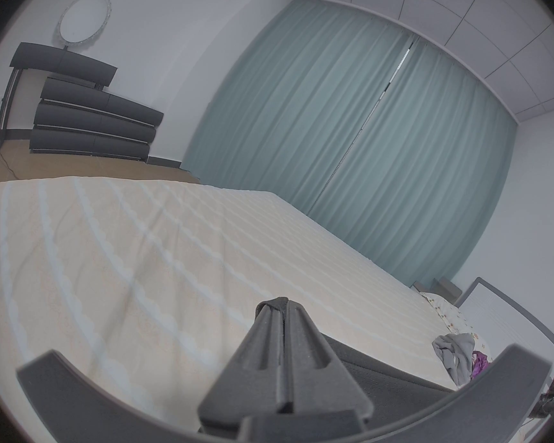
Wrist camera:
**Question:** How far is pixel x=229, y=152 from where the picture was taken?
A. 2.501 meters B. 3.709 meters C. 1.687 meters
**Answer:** C

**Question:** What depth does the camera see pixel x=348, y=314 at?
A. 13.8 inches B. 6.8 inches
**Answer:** A

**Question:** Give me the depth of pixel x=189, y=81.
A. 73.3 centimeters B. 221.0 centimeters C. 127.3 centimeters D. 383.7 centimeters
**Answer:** C

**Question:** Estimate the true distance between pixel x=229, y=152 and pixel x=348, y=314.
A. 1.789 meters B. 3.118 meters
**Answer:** A

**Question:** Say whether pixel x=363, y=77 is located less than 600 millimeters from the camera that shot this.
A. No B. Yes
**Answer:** A

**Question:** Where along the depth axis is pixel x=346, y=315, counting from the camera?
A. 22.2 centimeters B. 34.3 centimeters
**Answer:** B

